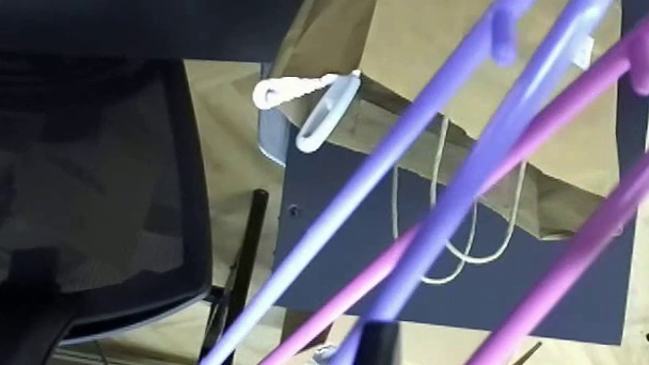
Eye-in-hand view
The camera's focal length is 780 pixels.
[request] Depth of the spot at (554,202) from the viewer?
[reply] 688 mm
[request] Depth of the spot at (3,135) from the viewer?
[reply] 1139 mm
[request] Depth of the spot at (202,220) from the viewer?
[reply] 979 mm
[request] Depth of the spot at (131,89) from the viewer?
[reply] 1091 mm
